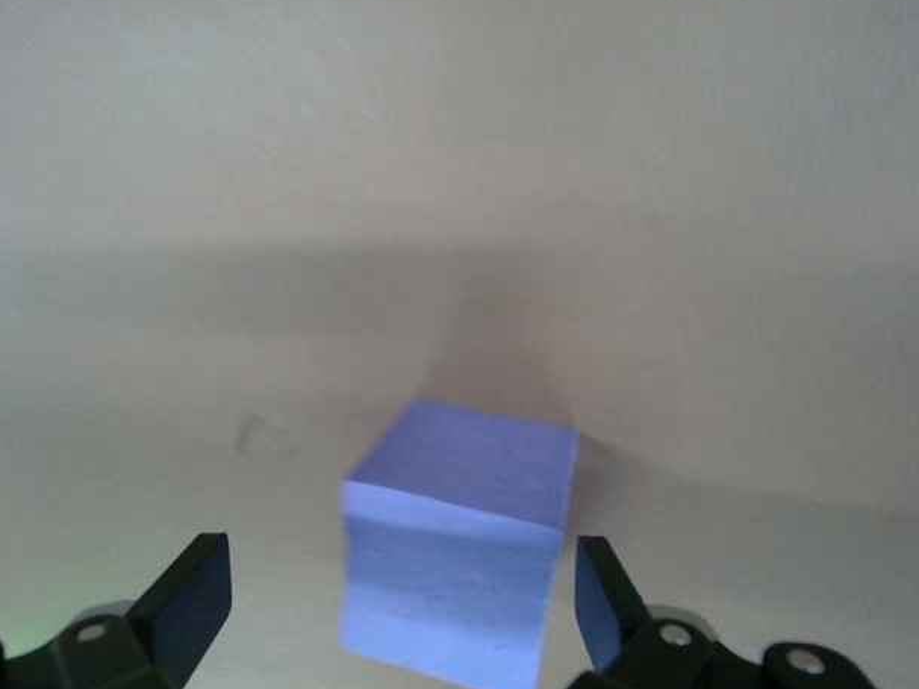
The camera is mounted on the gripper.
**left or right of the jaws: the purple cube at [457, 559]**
Easy: right.

